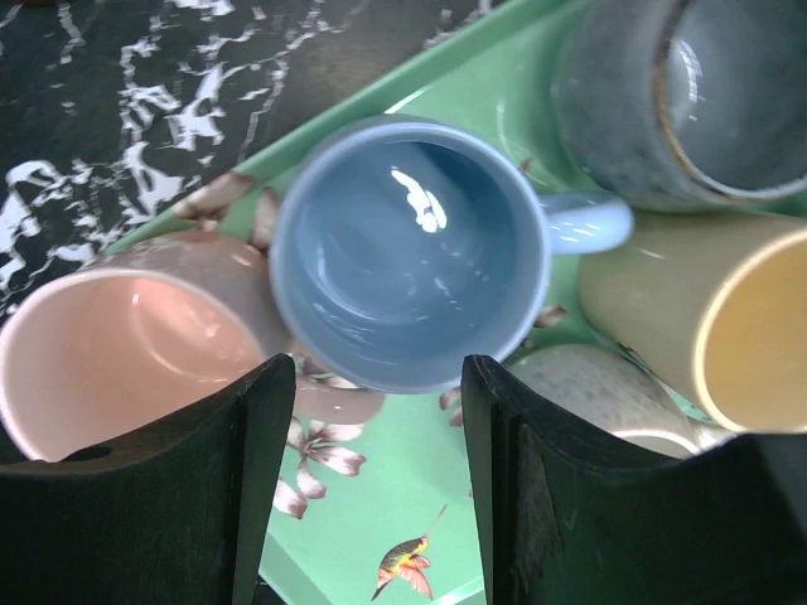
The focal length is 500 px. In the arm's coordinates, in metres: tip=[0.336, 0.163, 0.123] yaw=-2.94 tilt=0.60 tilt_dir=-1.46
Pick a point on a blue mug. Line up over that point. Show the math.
Blue mug: at (410, 246)
Spot straight below the gripper: (369, 286)
Error right in the picture ≈ 0.020 m
Error up in the picture ≈ 0.019 m
Picture right, in the arm's axes = (cos(yaw), sin(yaw)) = (cos(-2.94), sin(-2.94)) = (-0.980, -0.200)
Picture up, in the arm's axes = (-sin(yaw), cos(yaw)) = (0.200, -0.980)
Move = error right × picture right + error up × picture up = 0.020 × (-0.980, -0.200) + 0.019 × (0.200, -0.980) = (-0.016, -0.023) m
Target = tip + move = (0.336, 0.163) + (-0.016, -0.023) = (0.320, 0.140) m
Distance to move = √((-0.016)² + (-0.023)²) = 0.028 m
Lined up already (within 0.02 m)? 0.028 ≥ 0.02, so no
